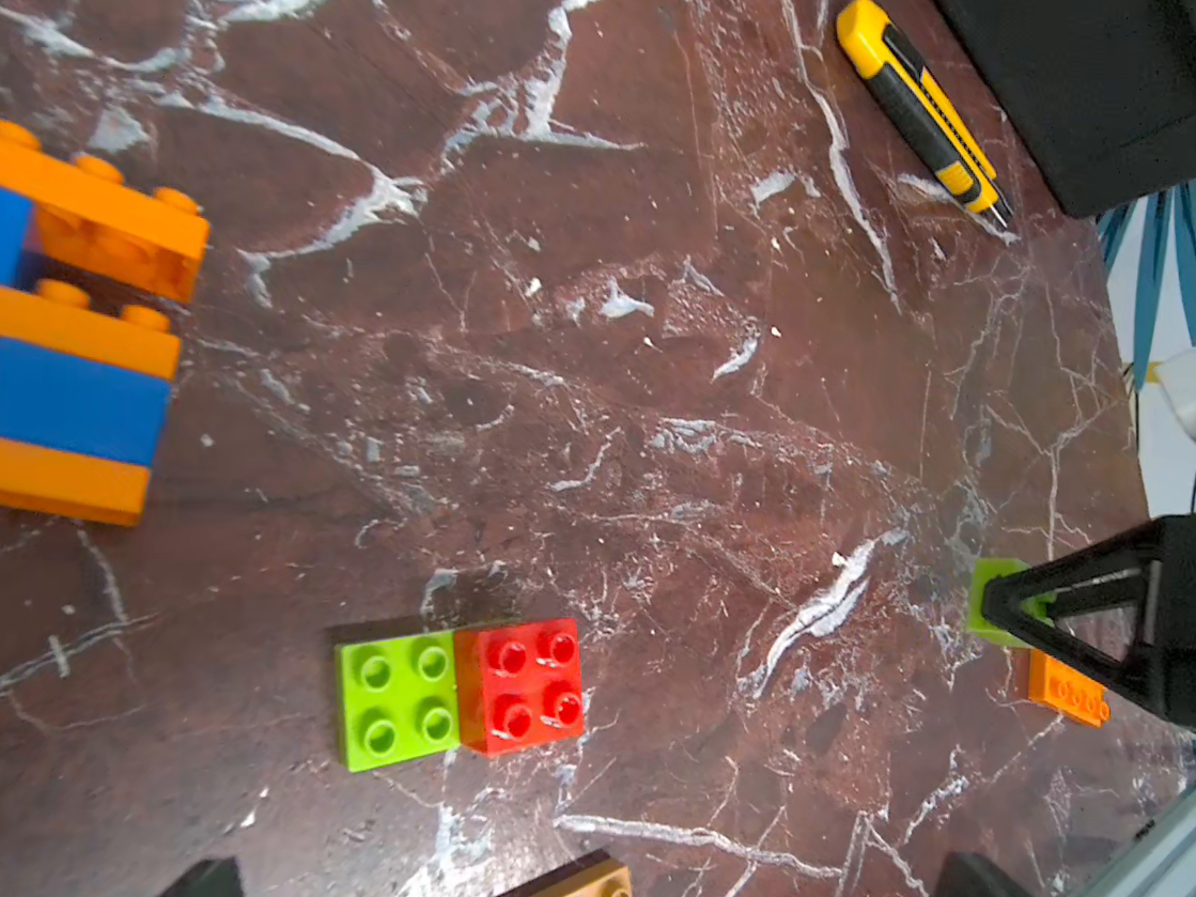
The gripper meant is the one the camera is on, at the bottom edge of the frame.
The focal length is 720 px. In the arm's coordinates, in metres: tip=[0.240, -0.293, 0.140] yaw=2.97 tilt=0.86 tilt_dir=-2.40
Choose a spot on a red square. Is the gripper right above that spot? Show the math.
Red square: at (522, 689)
Going straight down, the gripper lands at: (316, 747)
Gap right in the picture ≈ 0.047 m
Gap up in the picture ≈ 0.014 m
Picture right, in the arm's axes = (cos(yaw), sin(yaw)) = (cos(2.97), sin(2.97)) = (-0.985, 0.171)
Picture up, in the arm's axes = (-sin(yaw), cos(yaw)) = (-0.171, -0.985)
Move = gap right · picture right + gap up · picture up = 0.047 · (-0.985, 0.171) + 0.014 · (-0.171, -0.985) = (-0.049, -0.006) m
Target = tip + move = (0.240, -0.293) + (-0.049, -0.006) = (0.191, -0.299) m
Length of the move = √((-0.049)² + (-0.006)²) = 0.049 m
Lined up (within 0.02 m)? 0.049 ≥ 0.02, so no
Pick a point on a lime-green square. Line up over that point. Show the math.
Lime-green square: at (399, 705)
Going straight down, the gripper lands at: (316, 747)
Gap right in the picture ≈ 0.019 m
Gap up in the picture ≈ 0.010 m
Picture right, in the arm's axes = (cos(yaw), sin(yaw)) = (cos(2.97), sin(2.97)) = (-0.985, 0.171)
Picture up, in the arm's axes = (-sin(yaw), cos(yaw)) = (-0.171, -0.985)
Move = gap right · picture right + gap up · picture up = 0.019 · (-0.985, 0.171) + 0.010 · (-0.171, -0.985) = (-0.020, -0.007) m
Target = tip + move = (0.240, -0.293) + (-0.020, -0.007) = (0.220, -0.300) m
Length of the move = √((-0.020)² + (-0.007)²) = 0.021 m
Lined up already (within 0.02 m)? 0.021 ≥ 0.02, so no
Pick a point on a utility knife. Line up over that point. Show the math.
Utility knife: at (927, 108)
Going straight down, the gripper lands at: (316, 747)
Gap right in the picture ≈ 0.294 m
Gap up in the picture ≈ 0.287 m
Picture right, in the arm's axes = (cos(yaw), sin(yaw)) = (cos(2.97), sin(2.97)) = (-0.985, 0.171)
Picture up, in the arm's axes = (-sin(yaw), cos(yaw)) = (-0.171, -0.985)
Move = gap right · picture right + gap up · picture up = 0.294 · (-0.985, 0.171) + 0.287 · (-0.171, -0.985) = (-0.339, -0.232) m
Target = tip + move = (0.240, -0.293) + (-0.339, -0.232) = (-0.099, -0.525) m
Length of the move = √((-0.339)² + (-0.232)²) = 0.411 m
Lined up already (within 0.02 m)? 0.411 ≥ 0.02, so no
